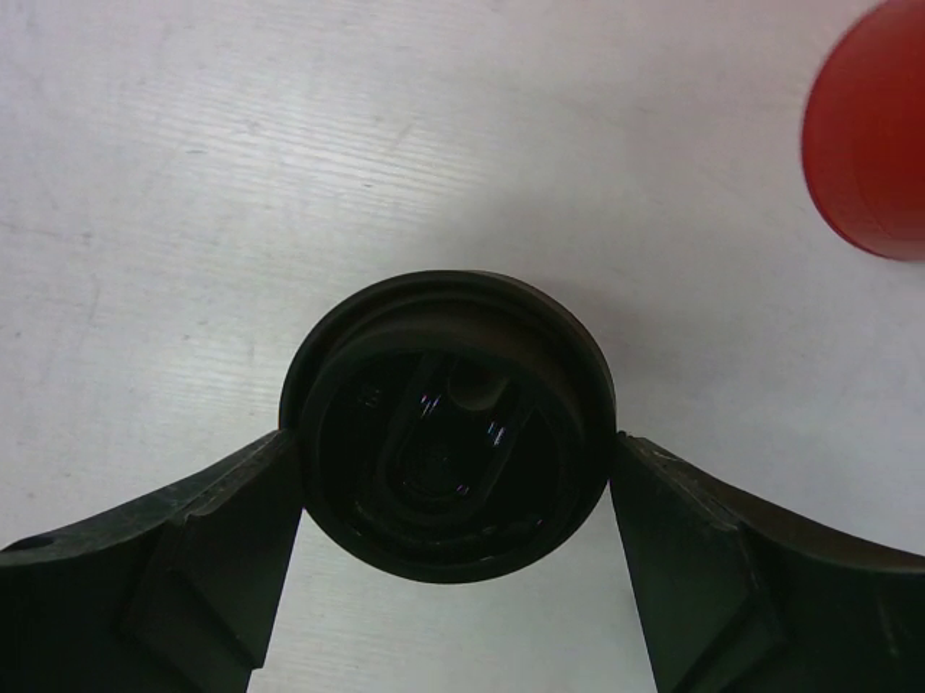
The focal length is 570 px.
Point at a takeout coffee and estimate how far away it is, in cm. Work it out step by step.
Location: (435, 363)
Edge pixels: (294, 427), (613, 427)
Size in pixels = 613 - 294 = 319 px
Real size: about 7.9 cm
Distance = focal length * real size / size in pixels = 570 * 7.9 / 319 = 14.1 cm
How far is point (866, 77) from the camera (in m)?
0.19
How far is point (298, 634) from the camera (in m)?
0.28
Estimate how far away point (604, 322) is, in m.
0.24
